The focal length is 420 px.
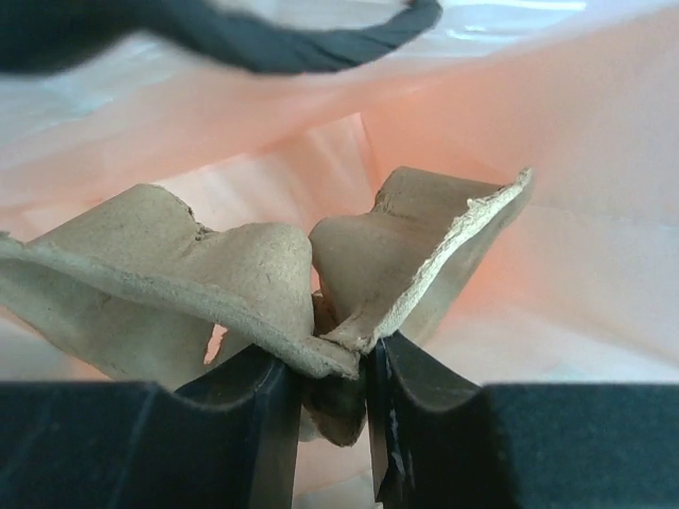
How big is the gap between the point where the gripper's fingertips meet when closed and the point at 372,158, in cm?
31.6

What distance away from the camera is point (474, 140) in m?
0.406

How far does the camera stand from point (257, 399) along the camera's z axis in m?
0.068

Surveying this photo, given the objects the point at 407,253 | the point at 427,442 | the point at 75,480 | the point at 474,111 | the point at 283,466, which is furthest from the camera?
the point at 474,111

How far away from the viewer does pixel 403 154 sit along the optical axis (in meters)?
0.428

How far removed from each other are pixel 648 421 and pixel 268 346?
7.6cm

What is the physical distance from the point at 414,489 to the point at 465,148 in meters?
0.391

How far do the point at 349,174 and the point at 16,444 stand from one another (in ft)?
1.348

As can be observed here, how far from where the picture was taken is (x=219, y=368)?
8.8 cm

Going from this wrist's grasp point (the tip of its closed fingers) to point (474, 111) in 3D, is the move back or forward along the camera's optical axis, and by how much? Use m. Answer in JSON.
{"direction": "forward", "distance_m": 0.256}

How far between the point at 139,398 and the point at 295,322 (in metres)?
0.075

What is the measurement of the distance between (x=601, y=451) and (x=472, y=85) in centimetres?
43.0

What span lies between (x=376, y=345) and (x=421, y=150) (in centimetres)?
35.5

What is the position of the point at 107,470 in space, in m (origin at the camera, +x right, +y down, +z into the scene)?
(-0.017, 0.016, 0.030)

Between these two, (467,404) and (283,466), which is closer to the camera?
(467,404)

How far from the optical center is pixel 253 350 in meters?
0.098

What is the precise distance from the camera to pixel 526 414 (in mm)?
32

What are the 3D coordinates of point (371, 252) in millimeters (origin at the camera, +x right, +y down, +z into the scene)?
(10, -2, 131)

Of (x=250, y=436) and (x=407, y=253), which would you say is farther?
(x=407, y=253)

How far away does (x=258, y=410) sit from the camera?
6.5 cm

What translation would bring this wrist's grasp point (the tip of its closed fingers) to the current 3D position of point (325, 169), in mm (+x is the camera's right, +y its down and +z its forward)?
(-14, -111, 274)

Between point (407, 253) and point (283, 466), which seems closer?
point (283, 466)

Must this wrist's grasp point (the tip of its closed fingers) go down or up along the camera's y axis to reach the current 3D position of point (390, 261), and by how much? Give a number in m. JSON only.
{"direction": "up", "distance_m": 0.018}

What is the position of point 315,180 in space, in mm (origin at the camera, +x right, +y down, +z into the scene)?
(-24, -79, 420)

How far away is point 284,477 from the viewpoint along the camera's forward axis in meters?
0.091

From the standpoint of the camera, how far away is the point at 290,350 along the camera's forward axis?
9.4cm

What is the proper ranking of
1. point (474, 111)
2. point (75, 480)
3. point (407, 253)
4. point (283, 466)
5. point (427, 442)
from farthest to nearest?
1. point (474, 111)
2. point (407, 253)
3. point (283, 466)
4. point (427, 442)
5. point (75, 480)
